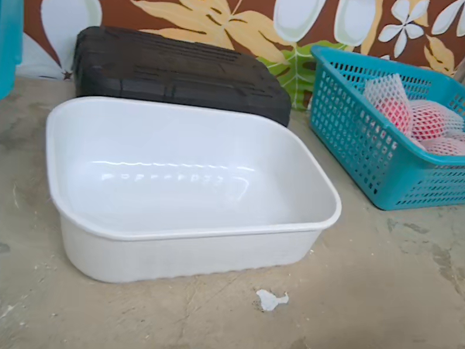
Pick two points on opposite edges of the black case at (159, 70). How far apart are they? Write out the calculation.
Actual size ≈ 23.9 cm
Opposite edges: (74, 58), (282, 88)
Size in pixels = √((282 - 74)² + (88 - 58)²) = 210 px
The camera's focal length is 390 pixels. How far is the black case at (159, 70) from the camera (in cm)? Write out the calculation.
Depth = focal length × actual size / size in pixels = 390 × 23.9 / 210 = 44.4 cm
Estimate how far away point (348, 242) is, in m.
0.440
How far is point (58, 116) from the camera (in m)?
0.313
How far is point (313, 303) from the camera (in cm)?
35.6
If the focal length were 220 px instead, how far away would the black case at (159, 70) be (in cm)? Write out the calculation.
Depth = focal length × actual size / size in pixels = 220 × 23.9 / 210 = 25.0 cm
